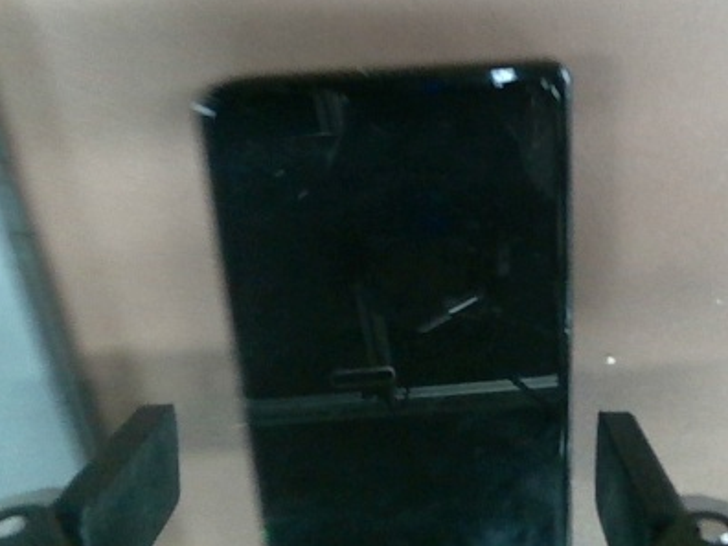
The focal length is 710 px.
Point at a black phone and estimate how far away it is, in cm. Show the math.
Position in the image: (392, 331)
Edge pixels: (235, 343), (570, 333)
Size in the image = sqrt((570 - 235)**2 + (343 - 333)**2) = 335 px
Real size ~ 7.0 cm
Distance = focal length * real size / size in the image = 710 * 7.0 / 335 = 14.8 cm
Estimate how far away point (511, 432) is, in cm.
15.5
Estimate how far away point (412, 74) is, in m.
0.14
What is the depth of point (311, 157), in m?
0.14
